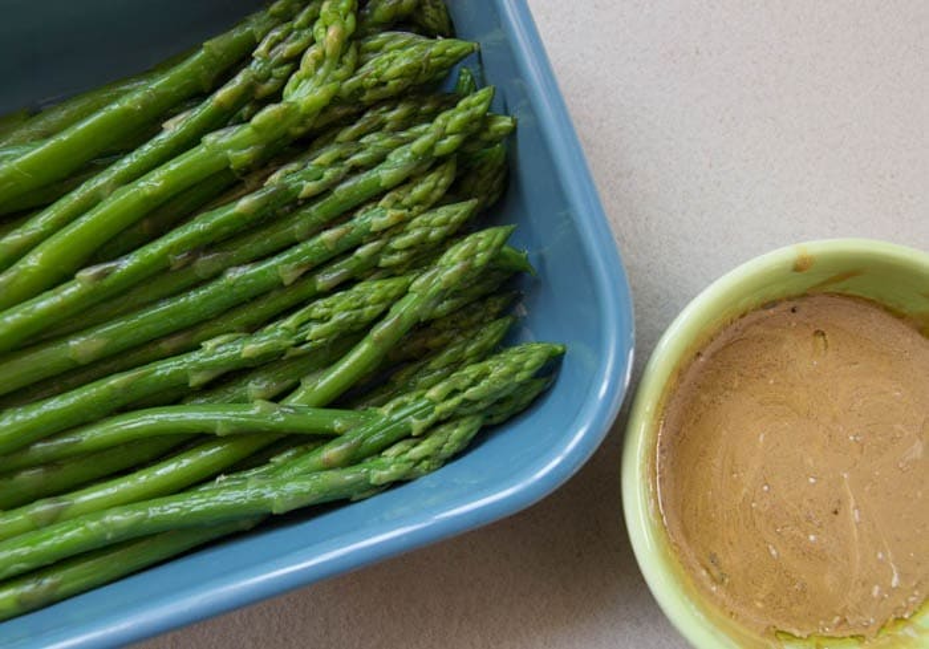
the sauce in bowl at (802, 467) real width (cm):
7.8
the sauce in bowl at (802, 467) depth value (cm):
31.1
